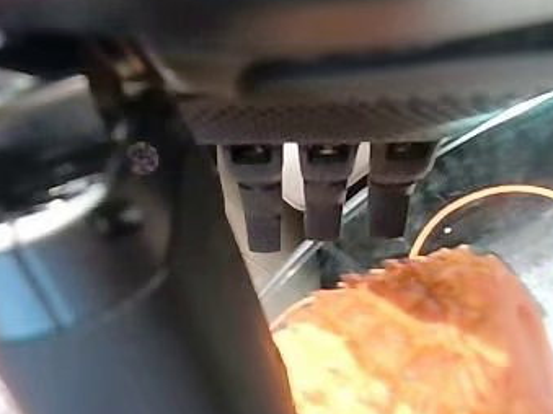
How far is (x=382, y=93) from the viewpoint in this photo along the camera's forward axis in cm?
6.5

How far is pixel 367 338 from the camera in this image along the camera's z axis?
0.594ft

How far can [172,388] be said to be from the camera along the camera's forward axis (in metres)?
0.063

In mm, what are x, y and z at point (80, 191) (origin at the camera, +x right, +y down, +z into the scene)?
(-22, -2, 55)

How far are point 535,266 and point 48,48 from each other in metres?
0.228

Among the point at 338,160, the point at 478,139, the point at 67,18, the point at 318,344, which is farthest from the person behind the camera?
the point at 478,139

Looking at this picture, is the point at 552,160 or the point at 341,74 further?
the point at 552,160

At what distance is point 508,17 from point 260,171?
83 millimetres

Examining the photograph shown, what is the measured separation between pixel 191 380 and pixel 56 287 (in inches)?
0.86

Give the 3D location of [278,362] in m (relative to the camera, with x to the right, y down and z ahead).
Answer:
(0.000, 0.026, 0.079)

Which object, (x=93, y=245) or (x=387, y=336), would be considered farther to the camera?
(x=387, y=336)

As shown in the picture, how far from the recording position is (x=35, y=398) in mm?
59

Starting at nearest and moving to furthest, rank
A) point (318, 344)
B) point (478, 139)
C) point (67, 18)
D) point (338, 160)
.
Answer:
1. point (67, 18)
2. point (338, 160)
3. point (318, 344)
4. point (478, 139)

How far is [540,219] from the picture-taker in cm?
23.9

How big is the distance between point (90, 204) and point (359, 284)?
0.501 feet

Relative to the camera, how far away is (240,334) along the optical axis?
0.230ft

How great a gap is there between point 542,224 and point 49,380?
0.237 metres

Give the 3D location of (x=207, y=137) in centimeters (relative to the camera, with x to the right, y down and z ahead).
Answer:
(-1.1, -1.1, 8.2)

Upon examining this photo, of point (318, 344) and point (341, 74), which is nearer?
point (341, 74)

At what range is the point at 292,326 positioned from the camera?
0.199 metres

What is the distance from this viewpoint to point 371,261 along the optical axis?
1.015 ft

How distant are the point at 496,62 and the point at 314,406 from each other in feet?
0.499

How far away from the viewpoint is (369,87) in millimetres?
63
